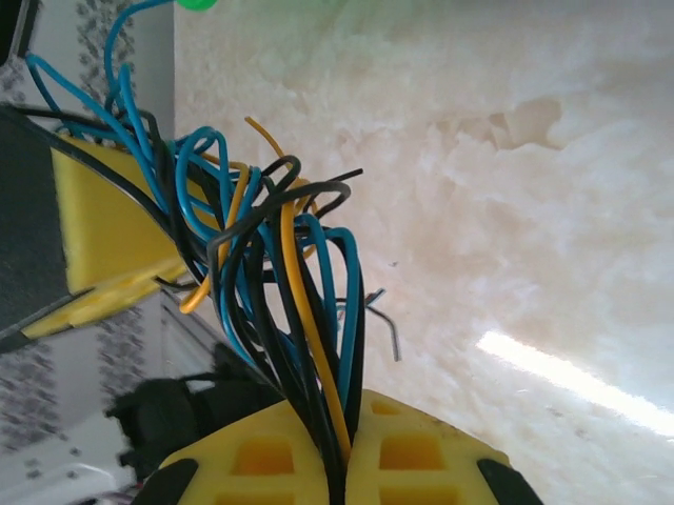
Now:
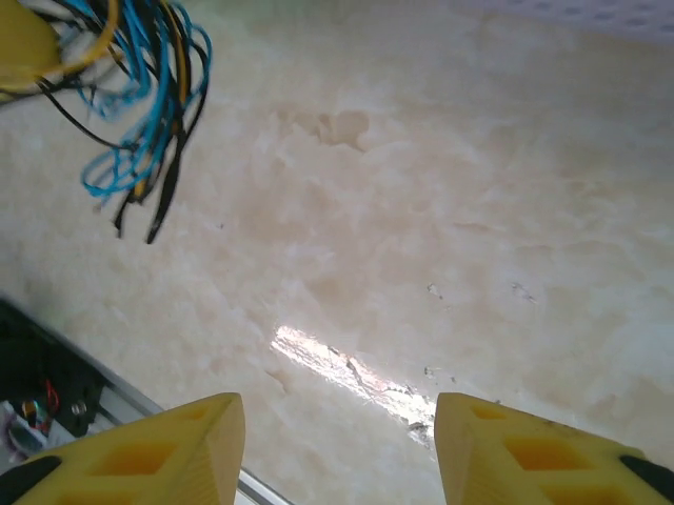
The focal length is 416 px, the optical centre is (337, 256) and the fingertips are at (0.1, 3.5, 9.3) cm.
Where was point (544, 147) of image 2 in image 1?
out of view
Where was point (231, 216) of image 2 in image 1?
[403, 251]
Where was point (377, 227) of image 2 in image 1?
[598, 247]
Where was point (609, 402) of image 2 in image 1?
out of view
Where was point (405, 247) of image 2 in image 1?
[650, 272]
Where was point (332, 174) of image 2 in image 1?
[519, 185]
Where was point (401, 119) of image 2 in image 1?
[613, 90]
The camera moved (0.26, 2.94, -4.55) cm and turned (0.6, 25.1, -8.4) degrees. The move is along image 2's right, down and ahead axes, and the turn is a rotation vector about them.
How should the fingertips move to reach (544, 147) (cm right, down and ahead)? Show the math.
Match in image 1: out of view, so can't triangulate
Estimated depth ~ 24.0 cm
Right of the camera ~ 12.1 cm
Down from the camera ~ -6.4 cm
From the fingertips = (right, down, depth) - fingertips = (12.1, -6.4, 24.0) - (0.1, 3.5, 9.3) = (12.0, -9.9, 14.7) cm
Between the fingers? no
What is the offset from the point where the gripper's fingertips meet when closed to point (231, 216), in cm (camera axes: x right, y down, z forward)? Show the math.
Match in image 1: (403, 251)
Lens distortion: small
Corrected for the turn = (403, 251) rotated by (-0.6, -25.1, 8.4) degrees = (217, 251)
Disparity in y = 251 - 216 = 35 px
Pixels from centre = 251 - 256 = -5 px
Depth = (focal length * move down - pixels from centre * move ahead) / disparity = (416 * 2.94 - (-5) * (-4.55)) / 35 = (1223.04 - 22.75) / 35 = 1200.29 / 35 = 34.3 cm
Right of the camera = (x - centre x) * depth / focal length = (231 - 337) * 34.3 / 416 = -8.7 cm
Down from the camera = (y - centre y) * depth / focal length = (216 - 256) * 34.3 / 416 = -3.3 cm
From the fingertips = (right, down, depth) - fingertips = (-8.7, -3.3, 34.3) - (0.1, 3.5, 9.3) = (-8.8, -6.8, 25.0) cm
Between the fingers? no
